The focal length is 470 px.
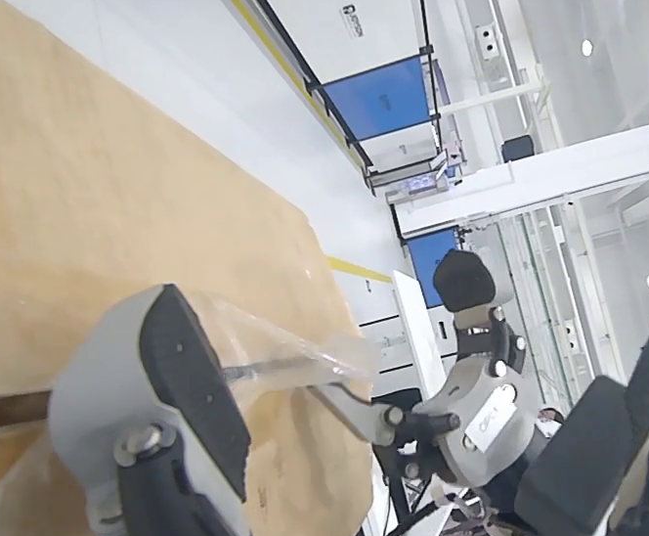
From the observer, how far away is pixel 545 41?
20.010 feet

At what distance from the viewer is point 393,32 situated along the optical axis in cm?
341.9

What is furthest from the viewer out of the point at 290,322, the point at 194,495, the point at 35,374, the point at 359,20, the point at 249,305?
the point at 359,20

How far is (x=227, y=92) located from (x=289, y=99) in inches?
40.27

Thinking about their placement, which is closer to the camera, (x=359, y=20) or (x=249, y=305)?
(x=249, y=305)

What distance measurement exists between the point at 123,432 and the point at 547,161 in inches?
242.48

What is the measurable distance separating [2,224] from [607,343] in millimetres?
7500

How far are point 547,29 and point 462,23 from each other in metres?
1.217

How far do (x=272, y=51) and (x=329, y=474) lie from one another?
3.335 meters

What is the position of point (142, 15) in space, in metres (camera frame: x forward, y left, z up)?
(1.848, 0.647, 0.903)

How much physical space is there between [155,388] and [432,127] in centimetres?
512.4

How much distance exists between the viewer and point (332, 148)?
430.2 centimetres

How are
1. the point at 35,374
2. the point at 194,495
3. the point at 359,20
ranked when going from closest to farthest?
the point at 194,495 < the point at 35,374 < the point at 359,20

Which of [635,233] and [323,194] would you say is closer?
[323,194]

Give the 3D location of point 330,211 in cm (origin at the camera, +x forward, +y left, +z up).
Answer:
(378.4, -6.0, 44.3)

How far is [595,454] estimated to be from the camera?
0.159m

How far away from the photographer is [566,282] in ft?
21.527

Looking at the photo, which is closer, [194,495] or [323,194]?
[194,495]

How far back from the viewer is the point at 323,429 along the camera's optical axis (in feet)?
0.919

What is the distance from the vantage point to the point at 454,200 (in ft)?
19.405

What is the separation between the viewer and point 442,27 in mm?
6148

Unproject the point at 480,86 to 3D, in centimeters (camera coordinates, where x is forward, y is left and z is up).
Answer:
(623.4, -210.7, 250.0)

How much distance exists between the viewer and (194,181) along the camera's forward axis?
0.734 ft
